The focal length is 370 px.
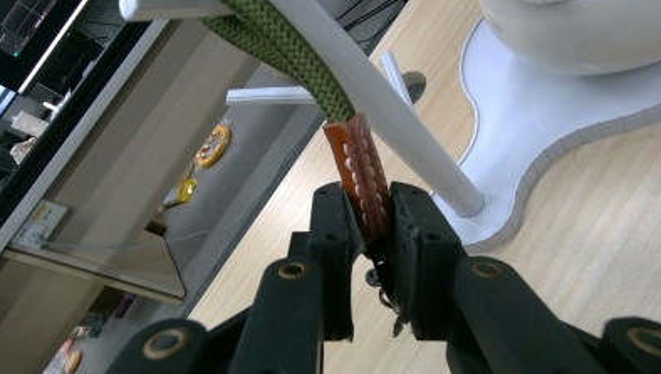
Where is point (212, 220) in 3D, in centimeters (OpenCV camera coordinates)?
(-55.7, 15.9, 173.4)

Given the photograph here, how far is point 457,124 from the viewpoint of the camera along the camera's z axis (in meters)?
0.276

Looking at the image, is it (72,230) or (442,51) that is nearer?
(442,51)

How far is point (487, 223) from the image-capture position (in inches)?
8.39

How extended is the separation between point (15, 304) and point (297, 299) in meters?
1.457

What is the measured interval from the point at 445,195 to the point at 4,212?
118.3 cm

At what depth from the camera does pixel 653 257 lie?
6.61 inches

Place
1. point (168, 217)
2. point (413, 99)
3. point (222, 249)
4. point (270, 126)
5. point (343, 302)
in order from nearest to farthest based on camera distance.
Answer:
point (343, 302)
point (413, 99)
point (222, 249)
point (270, 126)
point (168, 217)

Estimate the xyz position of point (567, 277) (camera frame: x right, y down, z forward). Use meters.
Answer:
(0.124, 0.047, 0.186)

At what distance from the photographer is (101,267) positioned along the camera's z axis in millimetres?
1241

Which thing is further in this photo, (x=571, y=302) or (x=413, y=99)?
(x=413, y=99)

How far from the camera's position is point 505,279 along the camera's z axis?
65 mm

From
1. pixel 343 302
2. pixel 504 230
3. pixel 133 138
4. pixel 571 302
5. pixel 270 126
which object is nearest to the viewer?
pixel 343 302

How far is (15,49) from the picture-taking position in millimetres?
1748

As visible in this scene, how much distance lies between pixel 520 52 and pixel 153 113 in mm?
1067

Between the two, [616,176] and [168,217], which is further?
[168,217]

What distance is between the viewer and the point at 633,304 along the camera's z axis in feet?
0.540

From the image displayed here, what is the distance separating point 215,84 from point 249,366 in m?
1.160

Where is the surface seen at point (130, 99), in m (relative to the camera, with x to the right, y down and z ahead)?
(-0.556, -0.242, 1.019)

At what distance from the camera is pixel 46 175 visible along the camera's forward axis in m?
0.958

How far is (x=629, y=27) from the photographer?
0.156 m

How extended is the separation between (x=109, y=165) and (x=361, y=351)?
1072mm

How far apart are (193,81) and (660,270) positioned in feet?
3.684
